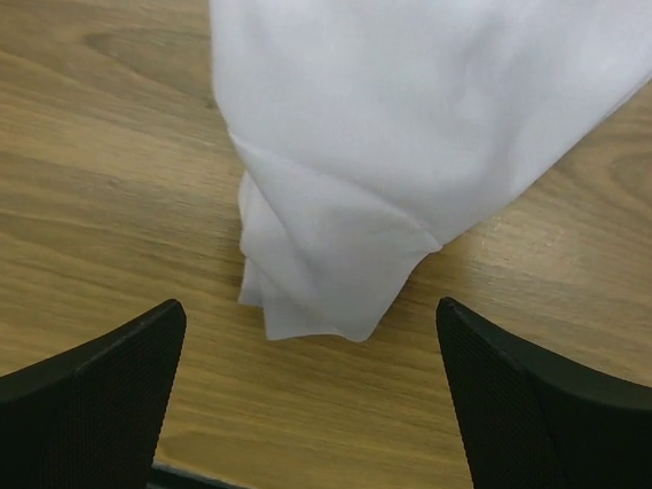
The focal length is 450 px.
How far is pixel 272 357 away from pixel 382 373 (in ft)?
0.151

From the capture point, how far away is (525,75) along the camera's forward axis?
12.3 centimetres

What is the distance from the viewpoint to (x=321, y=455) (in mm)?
203

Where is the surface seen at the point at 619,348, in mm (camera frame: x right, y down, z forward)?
(111, 39, 167)

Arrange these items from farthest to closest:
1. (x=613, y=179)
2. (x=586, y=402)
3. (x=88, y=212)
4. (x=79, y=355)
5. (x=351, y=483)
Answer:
1. (x=351, y=483)
2. (x=88, y=212)
3. (x=613, y=179)
4. (x=79, y=355)
5. (x=586, y=402)

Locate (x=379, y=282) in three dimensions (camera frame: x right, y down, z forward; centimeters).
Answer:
(1.7, 1.2, 14.6)

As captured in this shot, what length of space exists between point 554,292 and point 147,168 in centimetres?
15.5

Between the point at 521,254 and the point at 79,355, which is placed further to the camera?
the point at 521,254

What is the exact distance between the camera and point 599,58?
125mm

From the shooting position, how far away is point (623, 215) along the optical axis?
0.150 m

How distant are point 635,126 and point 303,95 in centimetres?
10.6

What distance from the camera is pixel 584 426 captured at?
6.4 cm

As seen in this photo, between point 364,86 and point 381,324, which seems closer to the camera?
point 364,86

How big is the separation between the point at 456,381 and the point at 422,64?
0.087m

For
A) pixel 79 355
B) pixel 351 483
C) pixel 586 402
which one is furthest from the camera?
pixel 351 483

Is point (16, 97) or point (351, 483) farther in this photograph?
point (351, 483)

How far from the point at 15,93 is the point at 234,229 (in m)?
0.091

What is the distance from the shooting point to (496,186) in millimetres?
133

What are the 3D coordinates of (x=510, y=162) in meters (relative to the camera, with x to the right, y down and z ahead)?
(0.055, -0.025, 0.134)

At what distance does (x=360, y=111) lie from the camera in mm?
117

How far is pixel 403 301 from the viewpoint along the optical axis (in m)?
0.170

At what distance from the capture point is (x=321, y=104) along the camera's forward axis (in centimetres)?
11.7
